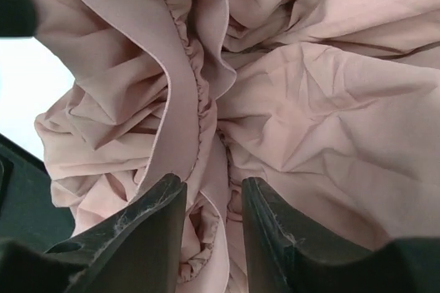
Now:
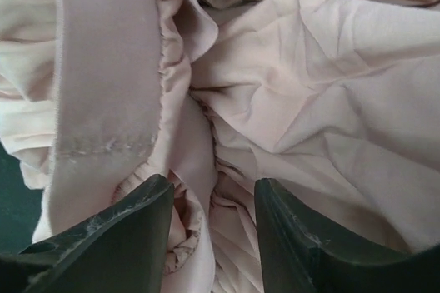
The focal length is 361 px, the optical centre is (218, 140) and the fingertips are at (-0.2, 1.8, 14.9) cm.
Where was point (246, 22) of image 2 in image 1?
[259, 66]
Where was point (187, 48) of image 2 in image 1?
[211, 90]
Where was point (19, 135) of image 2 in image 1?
[64, 164]
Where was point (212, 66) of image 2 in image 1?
[229, 101]
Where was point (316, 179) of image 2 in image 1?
[316, 193]
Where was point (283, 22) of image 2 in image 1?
[290, 67]
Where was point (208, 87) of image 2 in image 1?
[226, 118]
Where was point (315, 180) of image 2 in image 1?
[315, 193]
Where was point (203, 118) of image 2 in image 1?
[220, 144]
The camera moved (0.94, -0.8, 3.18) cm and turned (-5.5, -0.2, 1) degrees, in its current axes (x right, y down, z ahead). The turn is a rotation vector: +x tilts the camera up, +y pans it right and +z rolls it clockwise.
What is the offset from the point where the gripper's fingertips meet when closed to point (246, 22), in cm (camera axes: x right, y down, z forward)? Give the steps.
In image 1: (259, 66)
Lens distortion: small
Without the rotation = (259, 66) rotated by (5.5, 0.2, -1) degrees = (260, 28)
Disparity in x = 260 - 246 = 14 px
Pixels from centre = 260 - 218 = 42 px
Depth = (focal length * move right - pixels from centre * move ahead) / disparity = (361 * 0.94 - 42 * 3.18) / 14 = (339.34 - 133.56) / 14 = 205.78 / 14 = 14.7 cm
Right of the camera = (x - centre x) * depth / focal length = (246 - 218) * 14.7 / 361 = 1.1 cm
Down from the camera = (y - centre y) * depth / focal length = (22 - 140) * 14.7 / 361 = -4.8 cm
Offset = (right, down, depth) - fingertips = (1.1, -4.8, 14.7) - (-0.2, 1.8, 14.9) = (1.3, -6.6, -0.2) cm
Would the fingertips close on that exact spot? no
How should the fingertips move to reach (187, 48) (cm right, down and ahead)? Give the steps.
In image 1: (211, 90)
Lens distortion: small
Without the rotation = (211, 90) rotated by (5.5, 0.2, -1) degrees = (211, 54)
Disparity in x = 211 - 187 = 24 px
Pixels from centre = 211 - 218 = -7 px
Depth = (focal length * move right - pixels from centre * move ahead) / disparity = (361 * 0.94 - (-7) * 3.18) / 24 = (339.34 - (-22.26)) / 24 = 361.6 / 24 = 15.1 cm
Right of the camera = (x - centre x) * depth / focal length = (187 - 218) * 15.1 / 361 = -1.3 cm
Down from the camera = (y - centre y) * depth / focal length = (48 - 140) * 15.1 / 361 = -3.8 cm
Offset = (right, down, depth) - fingertips = (-1.3, -3.8, 15.1) - (-0.2, 1.8, 14.9) = (-1.1, -5.6, 0.2) cm
Would the fingertips close on that exact spot? no
